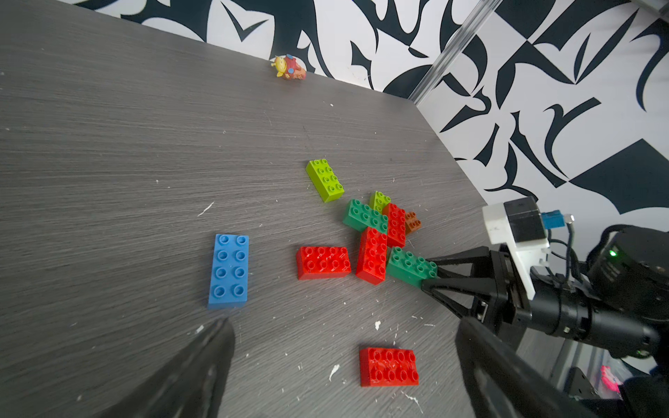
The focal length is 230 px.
- left/right distance from the fingertips to the blue brick near (x=228, y=288)
- Left: 10.3 cm
- left/right distance from the fingertips to the lime brick near (x=321, y=175)
- Left: 2.8 cm
- How far should the end effector advance along its axis to be level with the lime brick near (x=321, y=175)?
- 27.5 cm
- The blue brick near (x=228, y=288): how far in front of the fingers, along the direction the hand points?
- 9.6 cm
